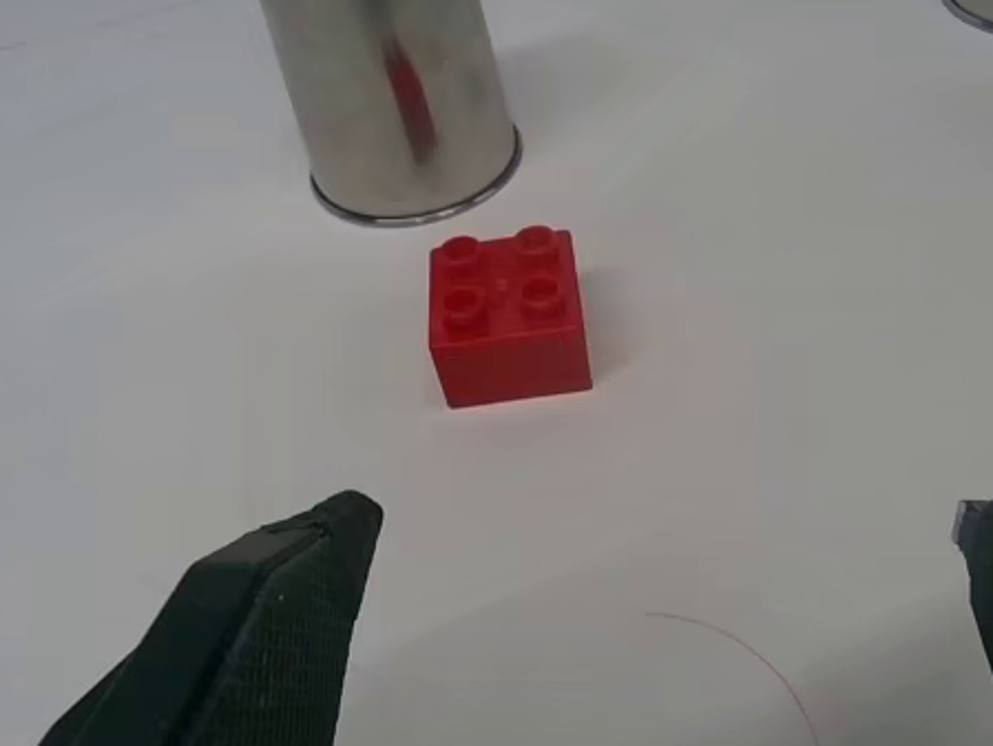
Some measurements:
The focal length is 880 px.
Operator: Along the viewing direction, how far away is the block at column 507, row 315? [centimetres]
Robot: 17.4 centimetres
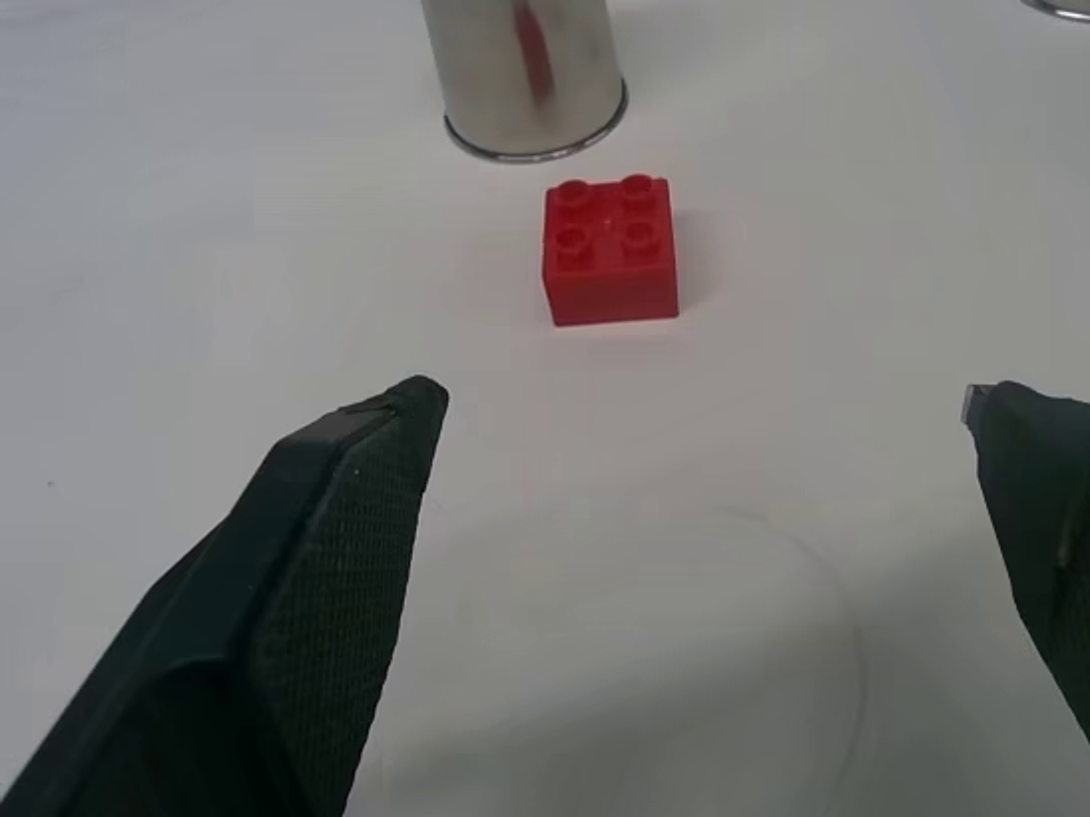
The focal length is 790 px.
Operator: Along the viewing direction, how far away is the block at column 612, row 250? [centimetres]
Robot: 18.3 centimetres
